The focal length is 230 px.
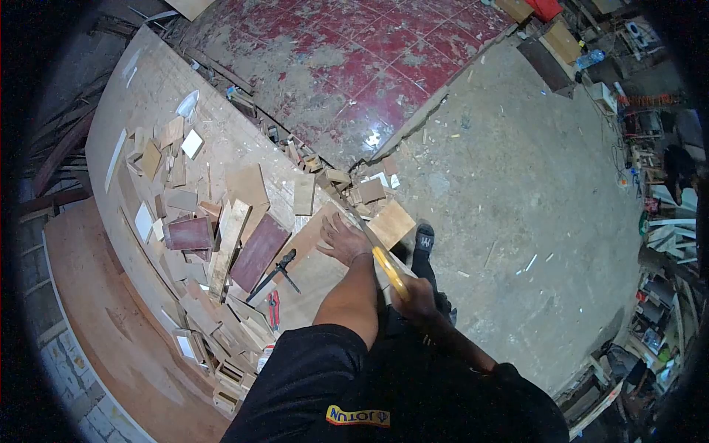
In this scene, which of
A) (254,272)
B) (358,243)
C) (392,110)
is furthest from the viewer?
(392,110)

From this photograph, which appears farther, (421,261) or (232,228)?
(421,261)

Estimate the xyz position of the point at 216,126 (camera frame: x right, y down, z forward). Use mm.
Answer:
(-500, -343, 580)

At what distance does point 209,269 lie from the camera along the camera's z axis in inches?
25.15

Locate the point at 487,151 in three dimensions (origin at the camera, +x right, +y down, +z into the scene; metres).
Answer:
(0.766, -0.494, 1.235)

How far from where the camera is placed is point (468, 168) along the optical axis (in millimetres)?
1269

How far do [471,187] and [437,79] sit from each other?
2.232 feet

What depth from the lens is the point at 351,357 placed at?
23.9 centimetres

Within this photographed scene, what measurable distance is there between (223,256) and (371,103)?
1.025 metres

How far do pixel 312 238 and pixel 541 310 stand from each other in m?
2.019

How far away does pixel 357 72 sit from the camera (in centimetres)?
105.8

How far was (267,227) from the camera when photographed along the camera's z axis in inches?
24.84

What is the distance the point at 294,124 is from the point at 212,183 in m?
0.703

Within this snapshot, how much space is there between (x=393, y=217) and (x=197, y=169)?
68.3 cm

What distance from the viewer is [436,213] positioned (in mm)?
1337

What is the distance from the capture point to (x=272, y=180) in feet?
2.029

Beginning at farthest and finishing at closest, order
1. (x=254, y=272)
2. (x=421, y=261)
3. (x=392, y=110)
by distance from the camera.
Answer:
(x=421, y=261) → (x=392, y=110) → (x=254, y=272)

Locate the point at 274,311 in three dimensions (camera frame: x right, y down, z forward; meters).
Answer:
(-0.292, 0.259, 0.644)

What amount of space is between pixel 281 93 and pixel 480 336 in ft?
7.269

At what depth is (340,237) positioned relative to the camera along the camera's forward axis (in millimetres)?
584

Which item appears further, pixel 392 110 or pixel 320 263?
pixel 392 110

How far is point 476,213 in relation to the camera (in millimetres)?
1318
